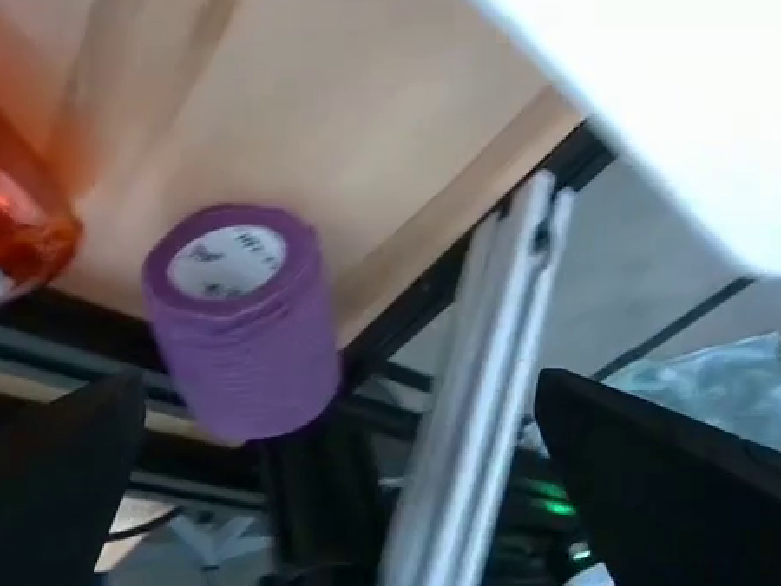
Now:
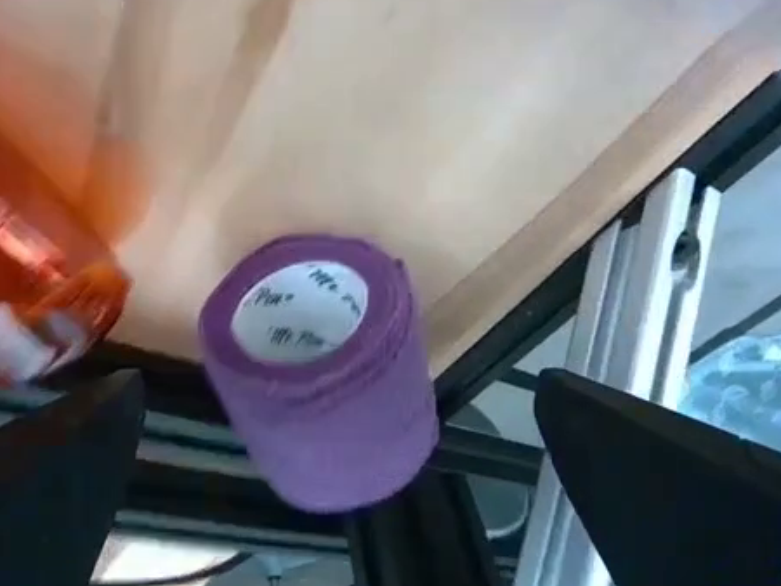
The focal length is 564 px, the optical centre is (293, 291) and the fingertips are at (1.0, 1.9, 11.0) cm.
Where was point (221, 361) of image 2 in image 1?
[156, 295]
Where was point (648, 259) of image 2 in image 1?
[511, 244]
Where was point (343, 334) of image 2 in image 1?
[262, 280]
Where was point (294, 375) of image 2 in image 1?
[218, 309]
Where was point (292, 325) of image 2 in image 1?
[221, 281]
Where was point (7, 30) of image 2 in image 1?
out of view
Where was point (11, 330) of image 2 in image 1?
out of view
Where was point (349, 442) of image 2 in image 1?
[263, 370]
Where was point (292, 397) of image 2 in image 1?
[215, 326]
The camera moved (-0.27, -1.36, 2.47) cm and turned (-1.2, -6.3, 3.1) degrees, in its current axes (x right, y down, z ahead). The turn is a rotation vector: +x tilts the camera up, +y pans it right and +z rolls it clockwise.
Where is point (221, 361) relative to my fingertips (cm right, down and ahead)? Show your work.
Same point in image 1: (156, 295)
Lens distortion: small
With the camera's turn undone = (156, 295) rotated by (1.2, 6.3, -3.1) degrees = (220, 289)
Parallax in y = 289 - 361 = -72 px
Pixels from centre = 289 - 291 = -2 px
Depth = (focal length * move down - pixels from centre * move ahead) / parallax = (564 * (-1.36) - (-2) * 2.47) / (-72) = (-767.04 - (-4.94)) / (-72) = -762.1 / (-72) = 10.6 cm
Right of the camera = (x - centre x) * depth / focal length = (221 - 293) * 10.6 / 564 = -1.4 cm
Down from the camera = (y - centre y) * depth / focal length = (361 - 291) * 10.6 / 564 = 1.3 cm
Offset = (right, down, depth) - fingertips = (-1.4, 1.3, 10.6) - (1.0, 1.9, 11.0) = (-2.4, -0.6, -0.4) cm
Between the fingers? maybe
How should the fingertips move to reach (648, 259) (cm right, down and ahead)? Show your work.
Same point in image 1: (511, 244)
Lens distortion: small
With the camera's turn undone = (511, 244) rotated by (1.2, 6.3, -3.1) degrees = (583, 215)
Parallax in x = 583 - 648 = -65 px
Pixels from centre = 583 - 293 = 290 px
Depth = (focal length * move right - pixels from centre * move ahead) / parallax = (564 * (-0.27) - 290 * 2.47) / (-65) = (-152.28 - 716.3) / (-65) = -868.58 / (-65) = 13.4 cm
Right of the camera = (x - centre x) * depth / focal length = (648 - 293) * 13.4 / 564 = 8.4 cm
Down from the camera = (y - centre y) * depth / focal length = (259 - 291) * 13.4 / 564 = -0.8 cm
Offset = (right, down, depth) - fingertips = (8.4, -0.8, 13.4) - (1.0, 1.9, 11.0) = (7.4, -2.7, 2.4) cm
Between the fingers? no
